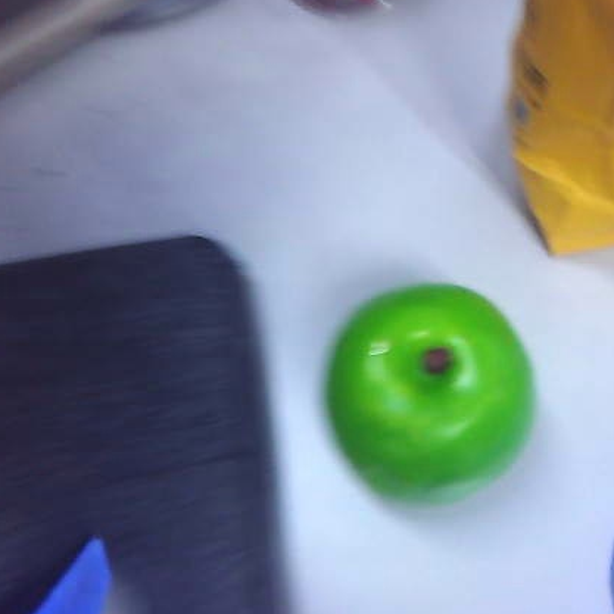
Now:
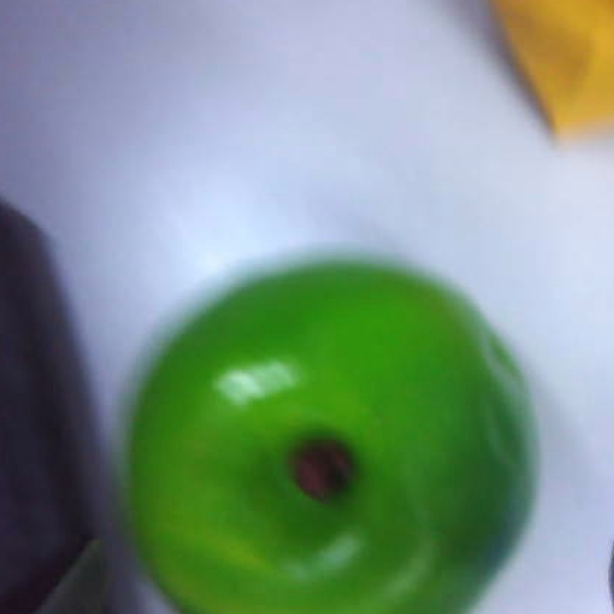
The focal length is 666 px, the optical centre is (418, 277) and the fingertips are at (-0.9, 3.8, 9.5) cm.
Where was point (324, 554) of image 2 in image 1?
[438, 396]
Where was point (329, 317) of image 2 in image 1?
[441, 298]
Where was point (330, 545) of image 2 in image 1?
[441, 392]
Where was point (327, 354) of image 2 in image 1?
[442, 312]
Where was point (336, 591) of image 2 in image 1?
[443, 413]
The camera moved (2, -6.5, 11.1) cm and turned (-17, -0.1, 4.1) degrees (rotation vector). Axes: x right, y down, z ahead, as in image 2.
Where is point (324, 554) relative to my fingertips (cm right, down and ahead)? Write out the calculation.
Match in image 1: (438, 396)
Lens distortion: small
Corrected for the turn = (438, 396) rotated by (17, 0.1, -4.1) degrees = (440, 195)
Shift in y = 195 - 554 = -359 px
Pixels from centre = 195 - 277 = -82 px
Depth = (focal length * move down - pixels from centre * move ahead) / shift = (666 * (-6.5) - (-82) * 11.1) / (-359) = (-4329 - (-910.2)) / (-359) = -3418.8 / (-359) = 9.5 cm
Right of the camera = (x - centre x) * depth / focal length = (324 - 418) * 9.5 / 666 = -1.3 cm
Down from the camera = (y - centre y) * depth / focal length = (554 - 277) * 9.5 / 666 = 4.0 cm
Offset = (right, down, depth) - fingertips = (-1.3, 4.0, 9.5) - (-0.9, 3.8, 9.5) = (-0.4, 0.2, 0.0) cm
If I closed now, would that point be between the fingertips? yes
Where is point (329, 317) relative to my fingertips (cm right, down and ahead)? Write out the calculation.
Match in image 1: (441, 298)
Lens distortion: small
Corrected for the turn = (441, 298) rotated by (17, 0.1, -4.1) degrees = (437, 94)
Shift in y = 94 - 317 = -223 px
Pixels from centre = 94 - 277 = -183 px
Depth = (focal length * move down - pixels from centre * move ahead) / shift = (666 * (-6.5) - (-183) * 11.1) / (-223) = (-4329 - (-2031.3)) / (-223) = -2297.7 / (-223) = 10.3 cm
Right of the camera = (x - centre x) * depth / focal length = (329 - 418) * 10.3 / 666 = -1.4 cm
Down from the camera = (y - centre y) * depth / focal length = (317 - 277) * 10.3 / 666 = 0.6 cm
Offset = (right, down, depth) - fingertips = (-1.4, 0.6, 10.3) - (-0.9, 3.8, 9.5) = (-0.5, -3.2, 0.8) cm
If I closed now, would that point be between the fingertips? no
